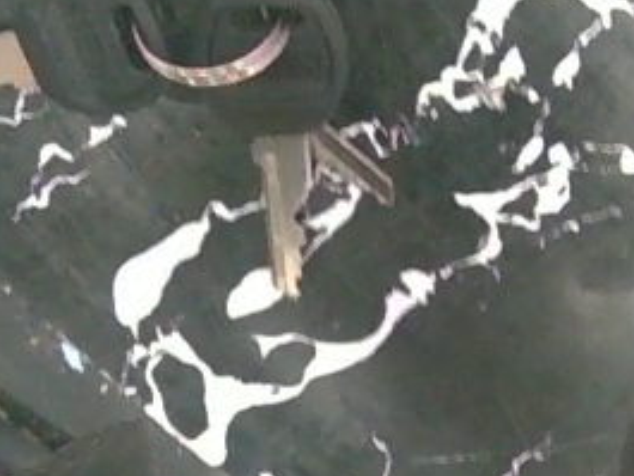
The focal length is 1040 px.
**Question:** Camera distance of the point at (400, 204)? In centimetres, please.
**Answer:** Around 17.2cm

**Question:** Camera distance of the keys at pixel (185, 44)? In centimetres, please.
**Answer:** Around 16.4cm

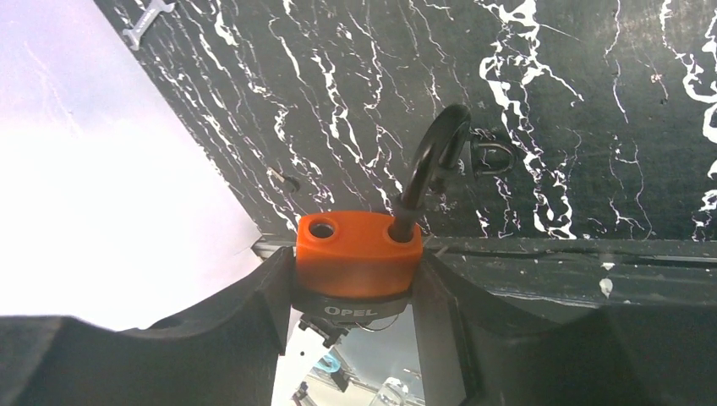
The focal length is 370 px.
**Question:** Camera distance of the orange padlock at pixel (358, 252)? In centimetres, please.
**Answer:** Around 12.8cm

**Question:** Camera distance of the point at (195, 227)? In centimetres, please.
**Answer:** Around 76.5cm

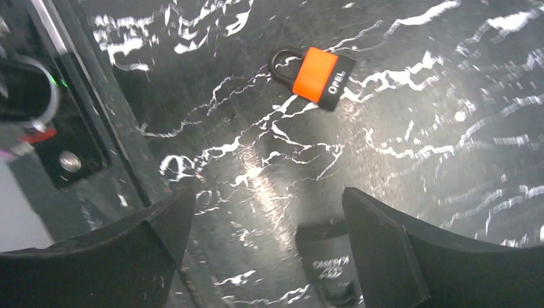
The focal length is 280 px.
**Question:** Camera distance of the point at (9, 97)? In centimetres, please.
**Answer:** Around 23.4cm

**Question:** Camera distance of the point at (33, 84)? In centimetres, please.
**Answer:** Around 25.1cm

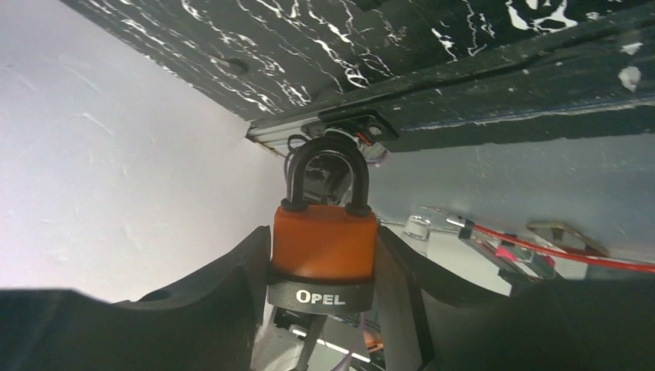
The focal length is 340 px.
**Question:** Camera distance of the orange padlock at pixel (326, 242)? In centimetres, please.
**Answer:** Around 13.4cm

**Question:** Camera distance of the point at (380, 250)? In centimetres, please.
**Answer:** Around 11.8cm

